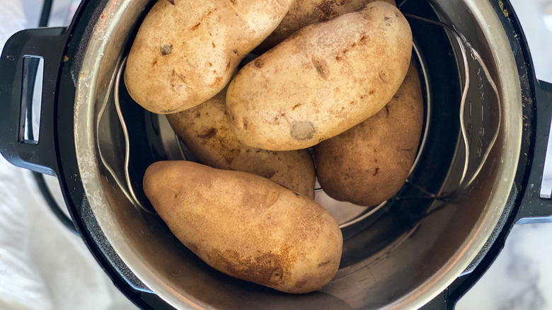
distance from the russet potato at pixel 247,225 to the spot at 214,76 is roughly 3.1 inches
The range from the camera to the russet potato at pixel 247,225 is 12.1 inches.
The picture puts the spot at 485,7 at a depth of 11.4 inches.
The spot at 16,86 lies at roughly 12.1 inches from the camera.
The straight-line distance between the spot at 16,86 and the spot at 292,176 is 6.3 inches.
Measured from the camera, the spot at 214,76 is 12.2 inches away.
